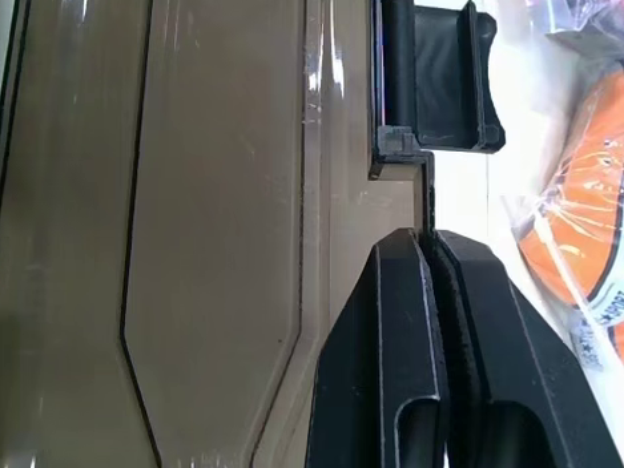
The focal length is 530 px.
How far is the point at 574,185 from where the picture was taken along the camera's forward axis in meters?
0.322

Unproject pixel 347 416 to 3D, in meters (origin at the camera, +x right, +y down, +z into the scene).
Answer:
(0.004, 0.020, 0.059)

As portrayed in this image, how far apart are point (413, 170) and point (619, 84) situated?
0.345 m

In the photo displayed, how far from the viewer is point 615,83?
36.9cm

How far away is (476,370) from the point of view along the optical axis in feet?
0.198

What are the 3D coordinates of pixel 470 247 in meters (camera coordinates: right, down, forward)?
(0.025, 0.002, 0.083)

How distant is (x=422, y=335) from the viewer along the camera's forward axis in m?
0.064

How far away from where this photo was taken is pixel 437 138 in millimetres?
105

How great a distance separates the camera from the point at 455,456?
0.064 meters

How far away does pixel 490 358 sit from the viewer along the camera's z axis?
0.201 ft

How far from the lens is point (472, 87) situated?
107 mm

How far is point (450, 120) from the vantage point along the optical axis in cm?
10.7

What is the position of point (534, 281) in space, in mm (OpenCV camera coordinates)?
(148, 31, 341)
